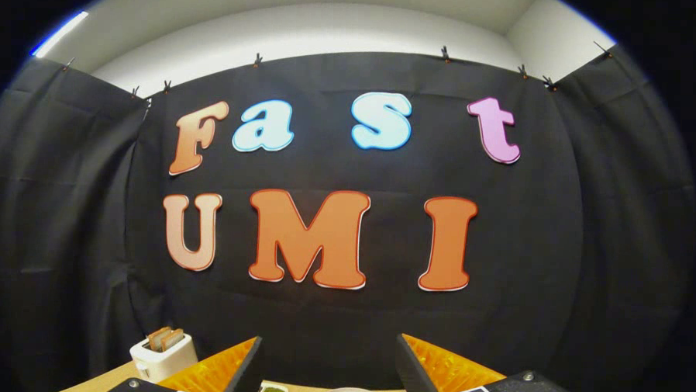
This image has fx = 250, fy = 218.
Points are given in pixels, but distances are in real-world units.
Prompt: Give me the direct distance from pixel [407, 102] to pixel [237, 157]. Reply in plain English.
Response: The real-world distance between pixel [407, 102] and pixel [237, 157] is approximately 57.2 cm.

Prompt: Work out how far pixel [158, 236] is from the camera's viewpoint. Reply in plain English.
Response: Pixel [158, 236] appears at a camera distance of 75.3 cm.

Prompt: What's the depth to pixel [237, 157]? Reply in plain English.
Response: From where the picture was taken, pixel [237, 157] is about 76.0 cm away.

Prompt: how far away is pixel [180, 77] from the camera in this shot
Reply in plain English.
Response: Along the camera's viewing axis, pixel [180, 77] is 97.0 cm out.

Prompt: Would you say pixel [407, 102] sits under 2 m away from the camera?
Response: yes

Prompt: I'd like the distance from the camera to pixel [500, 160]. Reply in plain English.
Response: The depth of pixel [500, 160] is 67.1 cm.

